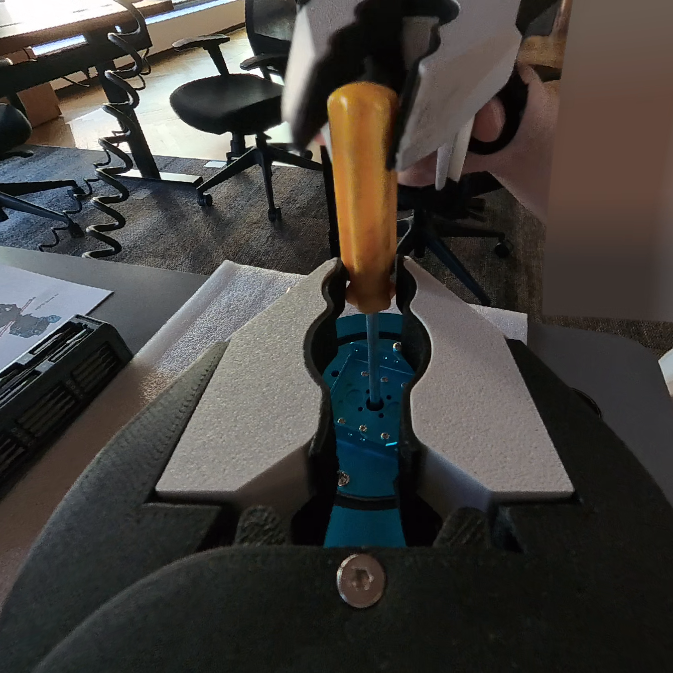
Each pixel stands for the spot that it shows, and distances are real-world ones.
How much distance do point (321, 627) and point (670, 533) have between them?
0.165ft

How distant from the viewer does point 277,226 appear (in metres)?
1.75

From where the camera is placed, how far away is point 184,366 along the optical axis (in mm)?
314

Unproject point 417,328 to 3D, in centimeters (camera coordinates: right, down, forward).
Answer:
(2.1, -0.2, 10.0)

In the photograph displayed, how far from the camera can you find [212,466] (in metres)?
0.07

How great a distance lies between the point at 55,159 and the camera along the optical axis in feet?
7.99

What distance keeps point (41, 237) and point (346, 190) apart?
218.1cm

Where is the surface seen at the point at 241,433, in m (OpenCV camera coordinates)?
(-0.017, 0.017, 0.077)

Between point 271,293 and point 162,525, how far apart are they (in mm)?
304

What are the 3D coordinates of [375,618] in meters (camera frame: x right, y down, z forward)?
(0.005, 0.032, 0.050)

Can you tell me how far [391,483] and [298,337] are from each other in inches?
3.58

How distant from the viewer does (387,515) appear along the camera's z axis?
0.15 m

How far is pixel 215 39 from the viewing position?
5.546ft

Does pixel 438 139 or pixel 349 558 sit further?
pixel 438 139

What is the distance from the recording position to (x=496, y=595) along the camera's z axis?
0.165 ft

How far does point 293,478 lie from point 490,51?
4.73 inches

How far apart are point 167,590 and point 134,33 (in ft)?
6.51

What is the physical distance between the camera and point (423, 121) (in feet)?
0.31

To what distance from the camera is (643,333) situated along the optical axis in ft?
3.81
